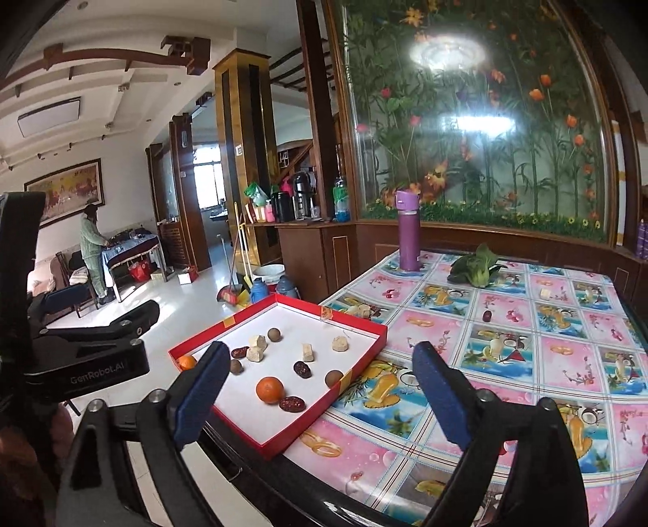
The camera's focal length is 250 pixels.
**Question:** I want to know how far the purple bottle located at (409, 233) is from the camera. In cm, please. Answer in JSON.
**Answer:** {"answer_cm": 64.4}

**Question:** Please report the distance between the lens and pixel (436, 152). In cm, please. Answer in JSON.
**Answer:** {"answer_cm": 123.7}

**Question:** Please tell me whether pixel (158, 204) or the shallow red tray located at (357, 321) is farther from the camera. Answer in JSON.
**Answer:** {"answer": "pixel (158, 204)"}

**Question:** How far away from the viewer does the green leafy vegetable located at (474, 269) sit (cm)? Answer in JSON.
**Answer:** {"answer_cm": 51.0}

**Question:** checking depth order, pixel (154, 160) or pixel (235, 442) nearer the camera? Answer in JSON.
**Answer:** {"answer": "pixel (235, 442)"}

